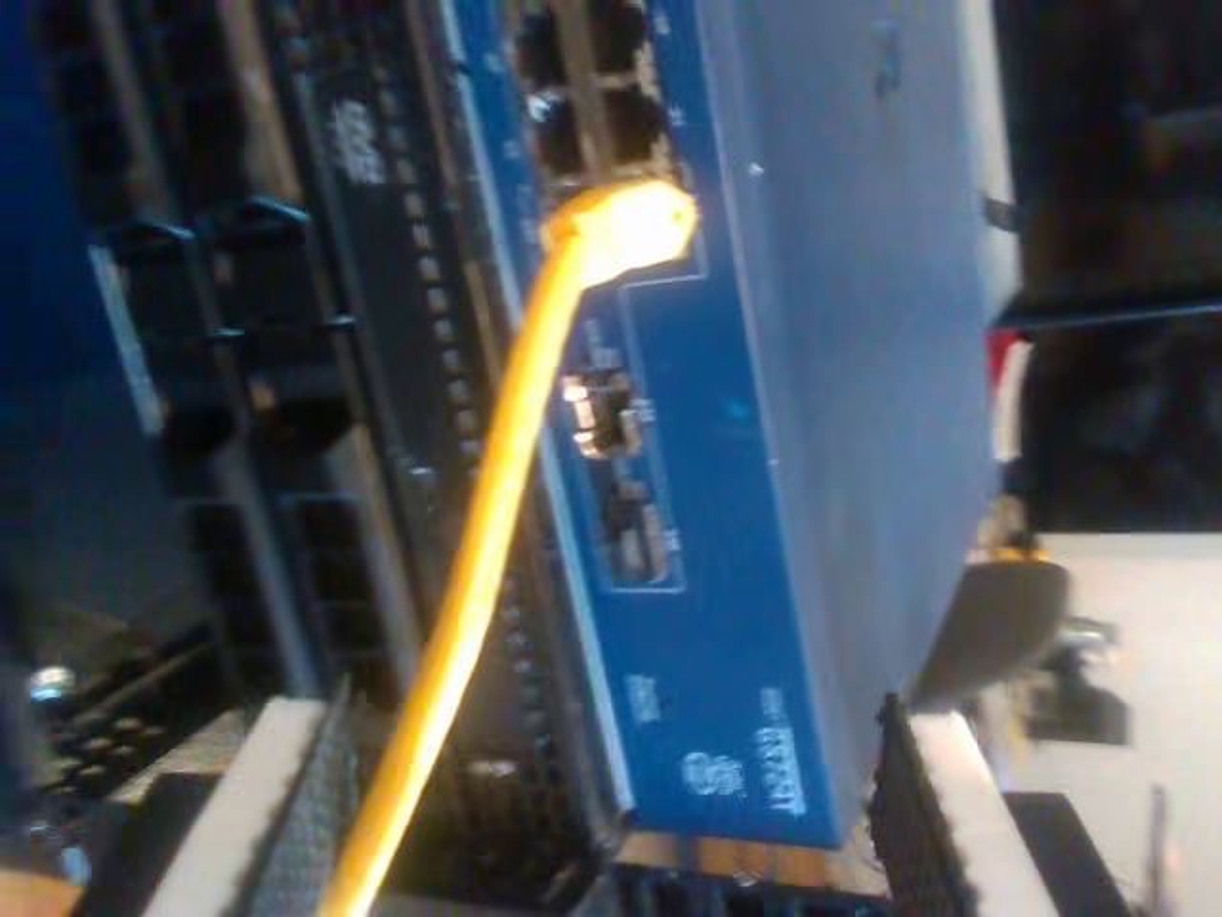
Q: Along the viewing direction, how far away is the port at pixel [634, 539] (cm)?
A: 21.8
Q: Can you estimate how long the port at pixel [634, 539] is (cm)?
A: 2.1
